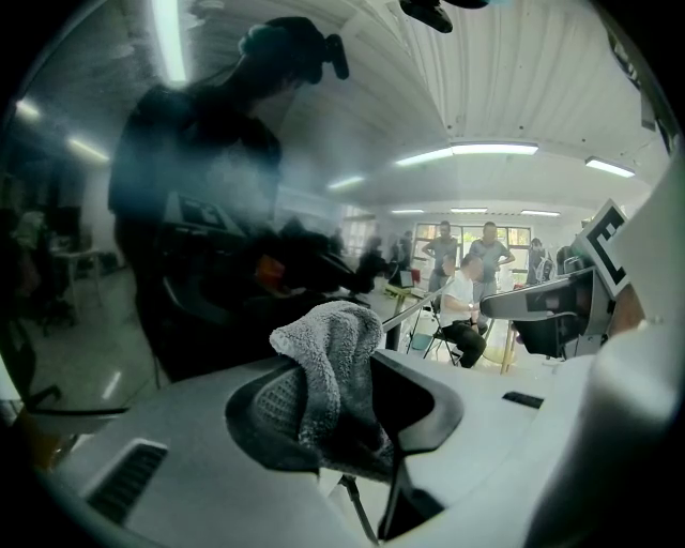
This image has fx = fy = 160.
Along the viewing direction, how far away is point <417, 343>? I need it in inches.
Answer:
77.7 inches
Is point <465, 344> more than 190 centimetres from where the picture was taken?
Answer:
no
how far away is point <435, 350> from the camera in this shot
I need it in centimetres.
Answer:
184.6 centimetres
